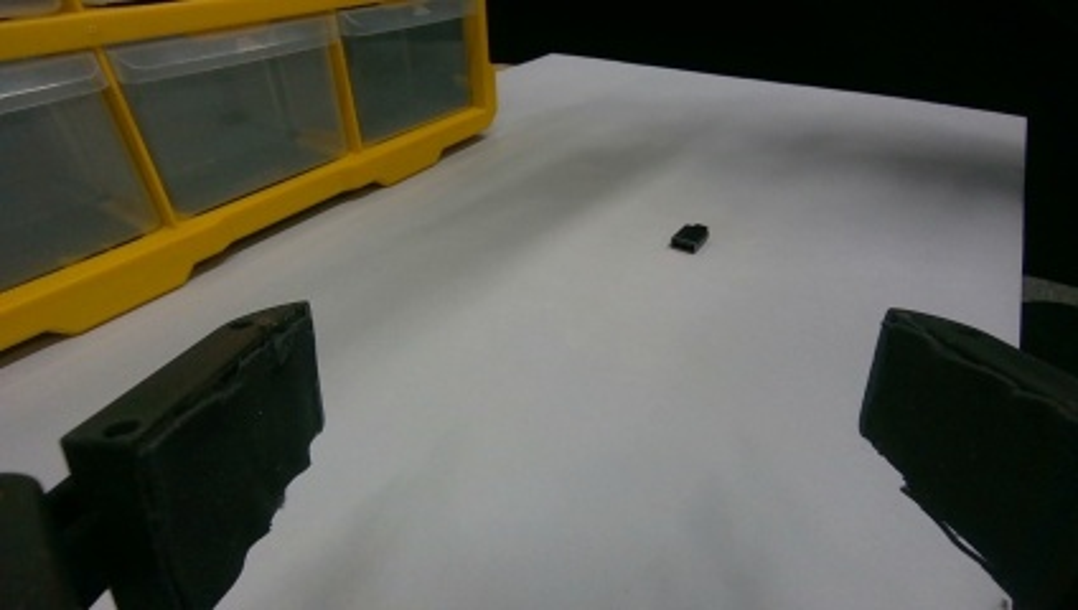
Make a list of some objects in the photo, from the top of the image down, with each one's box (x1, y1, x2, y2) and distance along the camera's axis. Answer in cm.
- yellow drawer organizer: [0, 0, 496, 351], 24.8 cm
- small black plastic part: [671, 224, 709, 254], 29.9 cm

